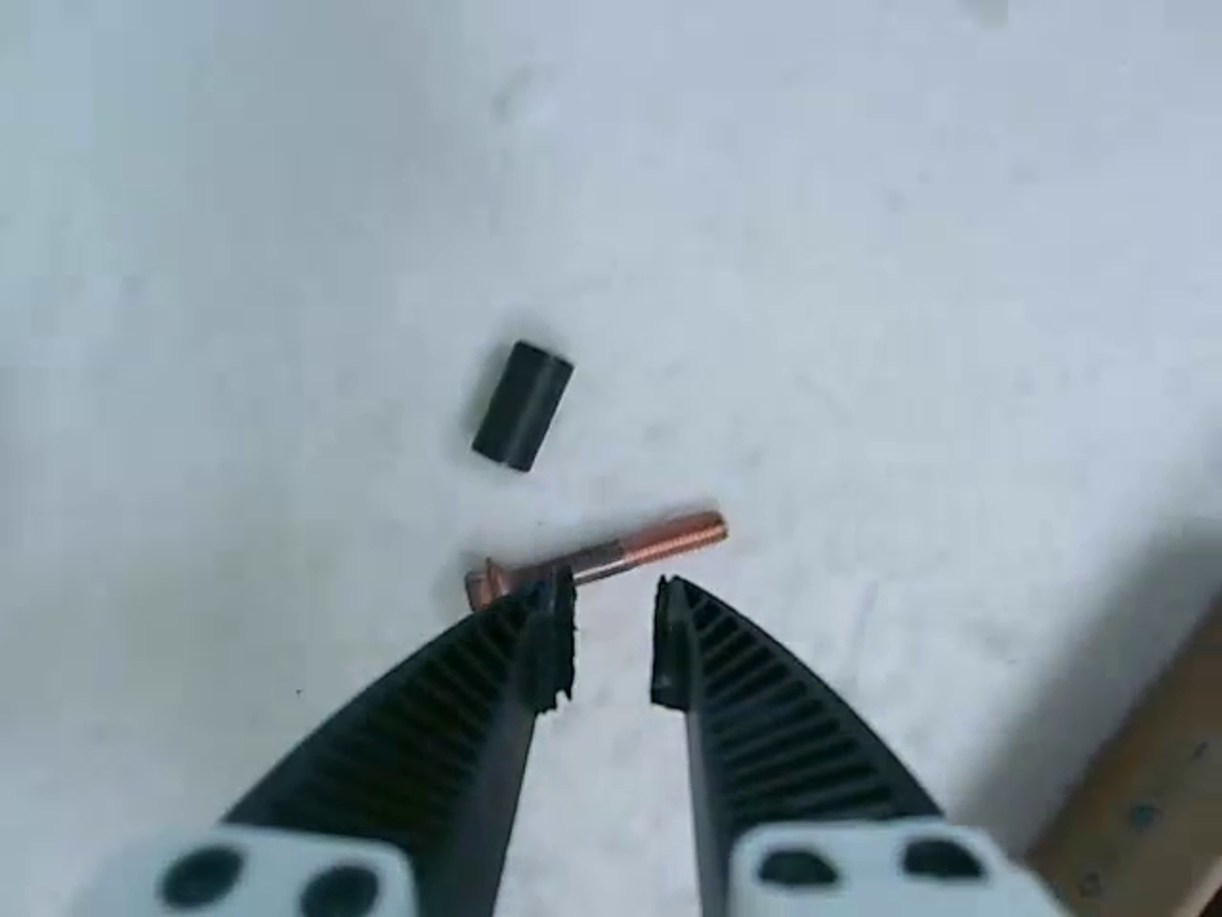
required jaw opening for the sleeve at (520, 405): 18 mm
the table at (917, 230) distance to camera: 250 mm
length estimate for the sleeve at (520, 405): 33 mm
